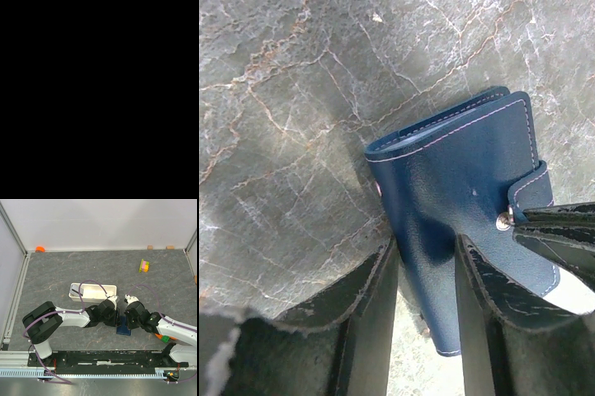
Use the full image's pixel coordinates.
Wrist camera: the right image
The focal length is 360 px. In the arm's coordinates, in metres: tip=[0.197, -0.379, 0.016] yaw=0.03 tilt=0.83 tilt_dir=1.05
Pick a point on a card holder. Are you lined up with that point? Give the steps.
Card holder: pixel (461, 165)
Where the gripper would land if it went straight down: (424, 243)
Offset right in the picture ≈ 0.012 m
Offset up in the picture ≈ 0.033 m
Picture right, in the arm's axes = (cos(yaw), sin(yaw)) = (cos(0.03), sin(0.03)) = (1.000, 0.030)
Picture up, in the arm's axes = (-sin(yaw), cos(yaw)) = (-0.030, 1.000)
Move = offset right × picture right + offset up × picture up = 0.012 × (1.000, 0.030) + 0.033 × (-0.030, 1.000) = (0.011, 0.033) m
New position = tip + move = (0.197, -0.379) + (0.011, 0.033) = (0.208, -0.346) m
Length of the move = √(0.011² + 0.033²) = 0.035 m
Lined up (within 0.02 m)? 0.035 ≥ 0.02, so no
